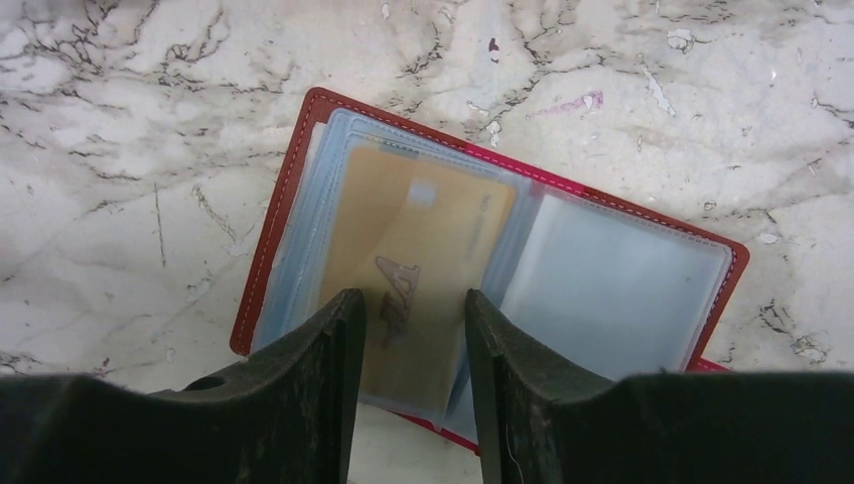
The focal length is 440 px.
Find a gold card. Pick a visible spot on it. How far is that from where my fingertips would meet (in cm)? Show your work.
Where the fingertips would meet: pixel (414, 300), depth ≈ 14.9 cm
Gold card: pixel (422, 212), depth ≈ 15.2 cm
Forward = object depth - fingertip depth = 15.2 - 14.9 = 0.3 cm
Right of the fingertips ≈ 0.3 cm
Down from the fingertips ≈ -3.0 cm
Straight-line distance = √(forward² + right² + down²) = √(0.3² + 0.3² + (-3.0)²) = 3.0 cm
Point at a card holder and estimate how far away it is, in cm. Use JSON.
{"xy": [603, 274], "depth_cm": 15.2}
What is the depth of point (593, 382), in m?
0.071
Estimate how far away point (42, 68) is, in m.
0.163
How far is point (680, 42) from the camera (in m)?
0.144
